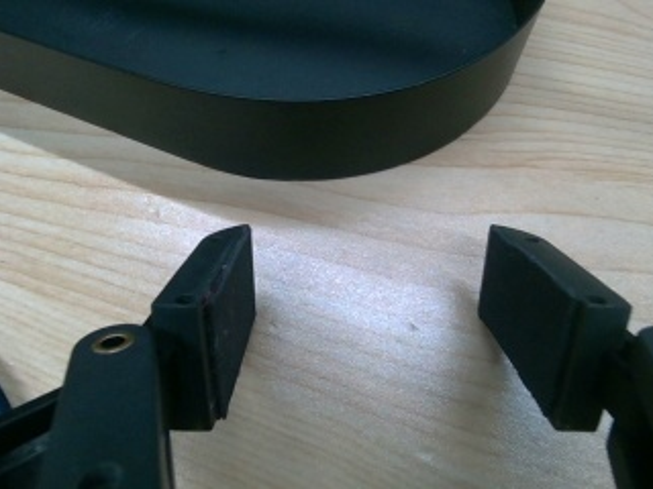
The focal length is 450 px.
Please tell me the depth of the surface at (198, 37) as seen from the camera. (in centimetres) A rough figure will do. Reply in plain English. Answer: The surface at (198, 37) appears at a camera distance of 15 centimetres.
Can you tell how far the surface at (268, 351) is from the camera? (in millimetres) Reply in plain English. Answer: The surface at (268, 351) sits 104 millimetres from the camera.
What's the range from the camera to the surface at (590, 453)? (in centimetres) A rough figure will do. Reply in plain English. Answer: The surface at (590, 453) sits 9 centimetres from the camera.
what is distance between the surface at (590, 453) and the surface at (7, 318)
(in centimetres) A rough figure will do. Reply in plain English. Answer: The actual distance between the surface at (590, 453) and the surface at (7, 318) is close to 14 centimetres.
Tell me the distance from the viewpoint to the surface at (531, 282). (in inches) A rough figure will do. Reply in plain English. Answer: The surface at (531, 282) appears at a camera distance of 3 inches.
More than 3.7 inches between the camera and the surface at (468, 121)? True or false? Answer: True
